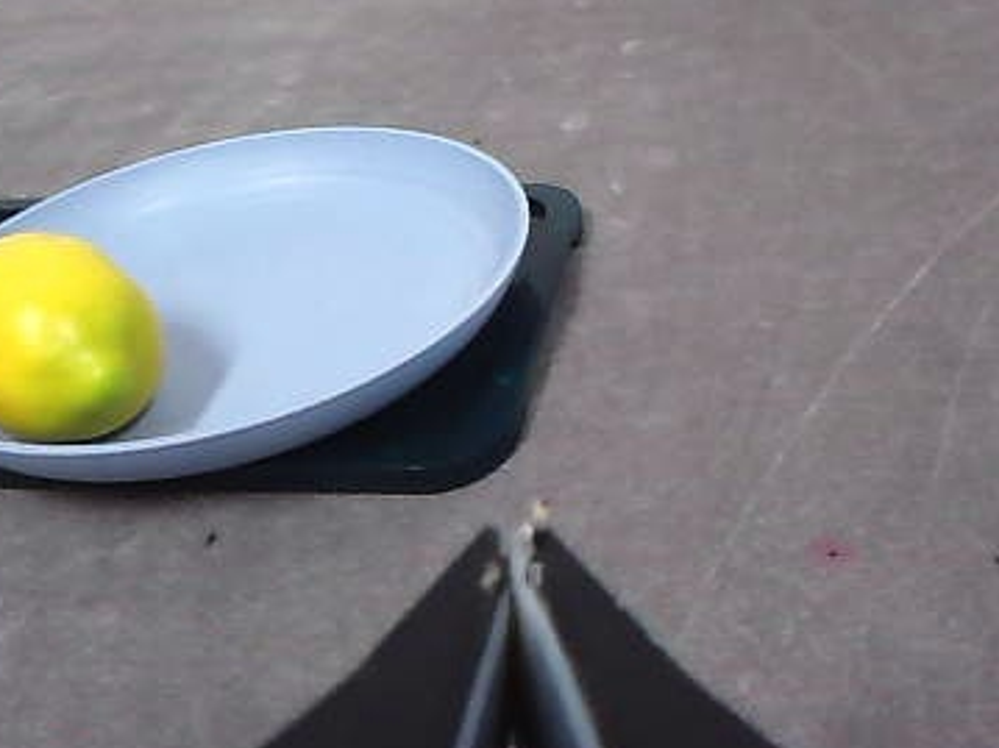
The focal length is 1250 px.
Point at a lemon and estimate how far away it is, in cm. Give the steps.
Pixel: (51, 337)
Edge pixels: (48, 234), (48, 440)
Span in pixels = 440 - 234 = 206 px
Actual span ~ 5.8 cm
Depth = focal length * actual span / span in pixels = 1250 * 5.8 / 206 = 35.2 cm
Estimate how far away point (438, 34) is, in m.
0.64
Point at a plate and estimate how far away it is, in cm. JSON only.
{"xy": [321, 265], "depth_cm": 42.6}
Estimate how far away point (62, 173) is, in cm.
55.6
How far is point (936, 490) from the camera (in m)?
0.31
